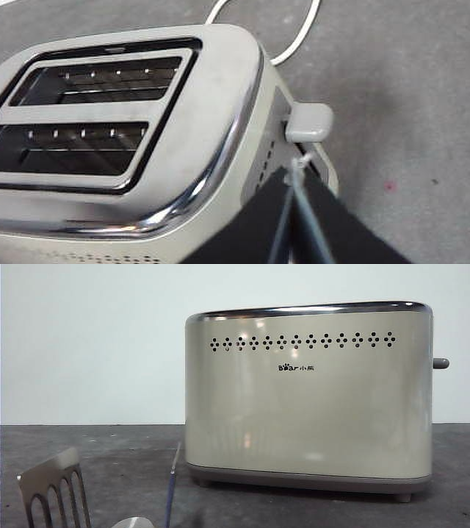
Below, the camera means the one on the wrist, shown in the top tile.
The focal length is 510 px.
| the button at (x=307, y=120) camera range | 322mm. |
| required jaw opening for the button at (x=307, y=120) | 29mm. |
